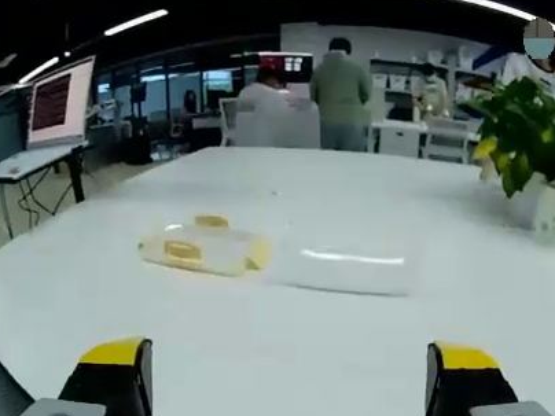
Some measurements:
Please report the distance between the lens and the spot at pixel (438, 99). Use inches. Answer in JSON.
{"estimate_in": 149.0}
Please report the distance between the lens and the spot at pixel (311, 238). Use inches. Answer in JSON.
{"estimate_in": 18.3}
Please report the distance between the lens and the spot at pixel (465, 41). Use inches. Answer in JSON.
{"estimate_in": 173.2}
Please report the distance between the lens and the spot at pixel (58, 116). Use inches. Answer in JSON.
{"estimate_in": 25.8}
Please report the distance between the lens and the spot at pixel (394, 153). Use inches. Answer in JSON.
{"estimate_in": 116.0}
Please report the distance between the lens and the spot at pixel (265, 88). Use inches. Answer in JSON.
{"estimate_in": 102.6}
